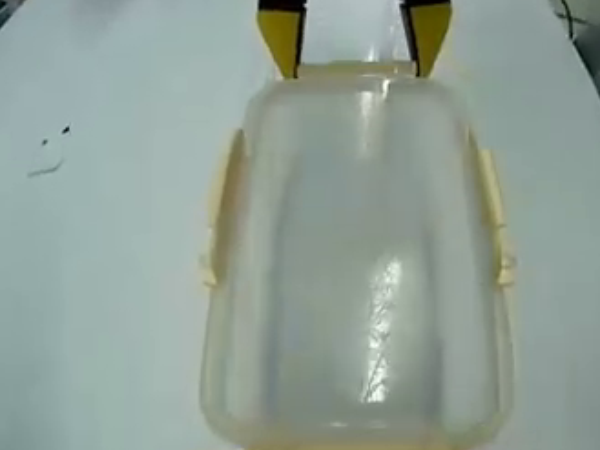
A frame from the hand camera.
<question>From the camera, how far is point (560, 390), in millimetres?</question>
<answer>In camera coordinates, point (560, 390) has a depth of 196 millimetres.</answer>
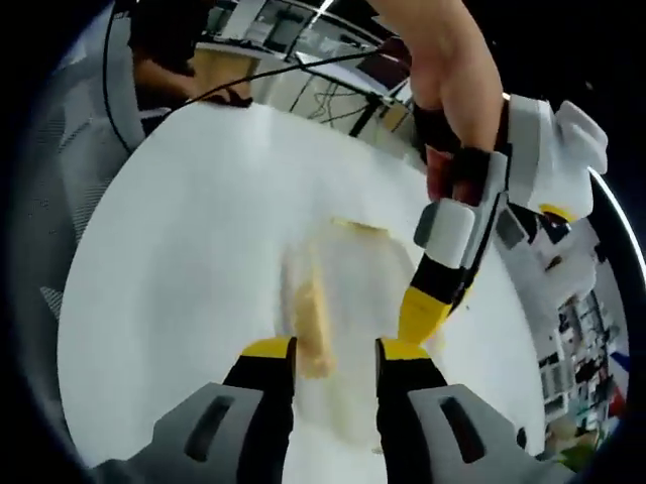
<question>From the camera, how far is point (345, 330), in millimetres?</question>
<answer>In camera coordinates, point (345, 330) has a depth of 203 millimetres.</answer>
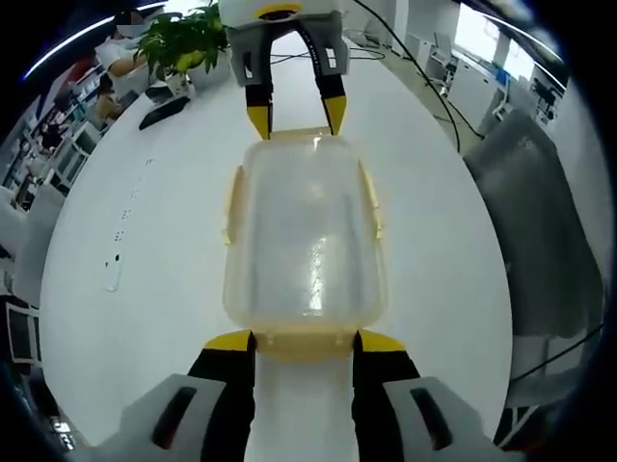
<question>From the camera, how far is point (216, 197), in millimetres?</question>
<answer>In camera coordinates, point (216, 197) has a depth of 247 millimetres.</answer>
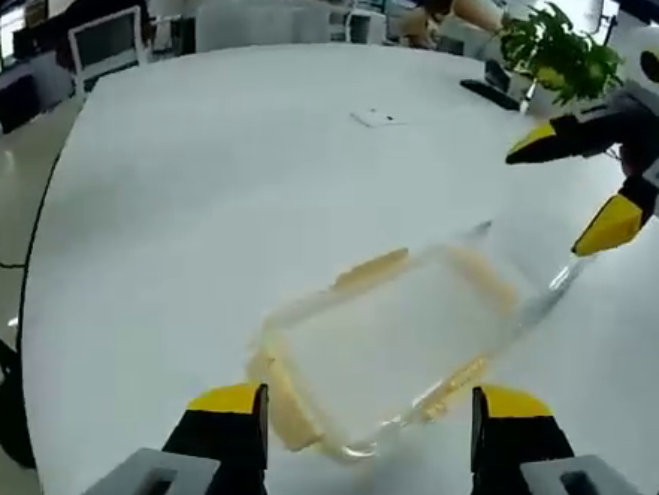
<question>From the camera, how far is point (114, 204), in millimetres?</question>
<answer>In camera coordinates, point (114, 204) has a depth of 275 millimetres.</answer>
